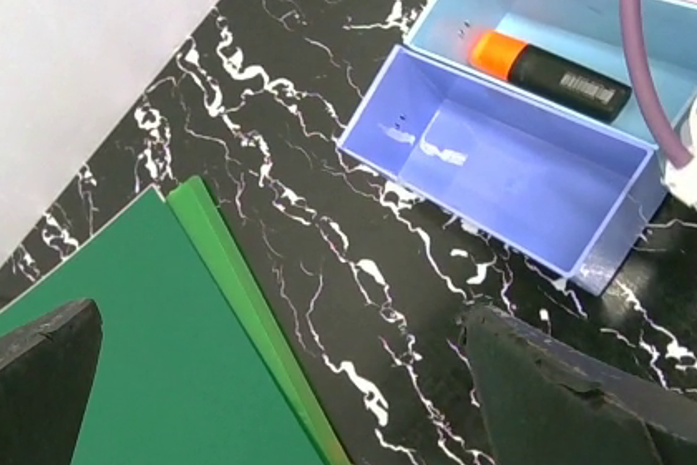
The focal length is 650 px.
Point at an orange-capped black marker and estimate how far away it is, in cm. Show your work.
Pixel: (500, 57)
Edges: (475, 45), (622, 106)
Span in pixels = sqrt((622 - 475)^2 + (106 - 45)^2) = 159 px
Actual span ≈ 10.5 cm
Depth = focal length * actual span / span in pixels = 650 * 10.5 / 159 = 42.9 cm
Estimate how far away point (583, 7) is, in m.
0.38
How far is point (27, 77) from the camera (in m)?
0.59
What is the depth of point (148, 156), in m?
0.64
